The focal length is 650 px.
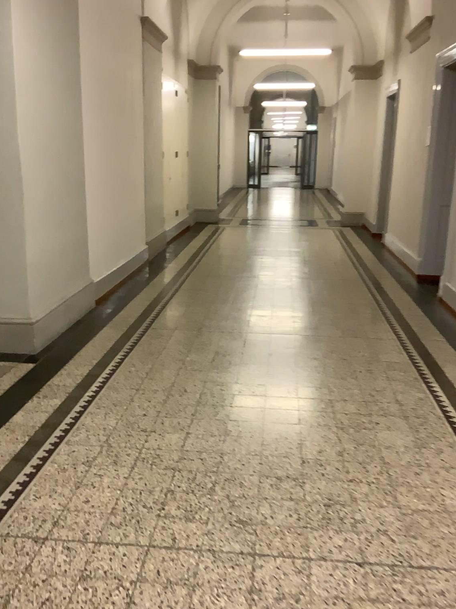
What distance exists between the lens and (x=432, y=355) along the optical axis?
4.71m

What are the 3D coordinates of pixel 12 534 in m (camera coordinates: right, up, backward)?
(-0.83, -0.89, -2.49)

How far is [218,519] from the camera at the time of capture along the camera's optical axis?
2632 millimetres

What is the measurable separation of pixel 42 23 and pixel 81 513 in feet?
11.9

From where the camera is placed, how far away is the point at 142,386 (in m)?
4.08

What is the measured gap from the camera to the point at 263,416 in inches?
145

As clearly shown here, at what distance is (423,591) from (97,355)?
299 cm

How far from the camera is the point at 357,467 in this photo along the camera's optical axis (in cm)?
310

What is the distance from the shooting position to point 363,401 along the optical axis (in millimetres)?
3930

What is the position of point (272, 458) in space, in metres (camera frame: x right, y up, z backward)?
(0.22, -0.76, -3.17)

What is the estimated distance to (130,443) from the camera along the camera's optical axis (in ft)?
10.8

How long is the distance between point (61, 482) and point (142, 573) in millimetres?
761

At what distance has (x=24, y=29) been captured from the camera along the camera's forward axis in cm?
446

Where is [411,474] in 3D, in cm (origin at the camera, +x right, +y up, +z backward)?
(86, -80, -306)

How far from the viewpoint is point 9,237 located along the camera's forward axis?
4.51m

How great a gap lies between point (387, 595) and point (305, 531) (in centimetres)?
43
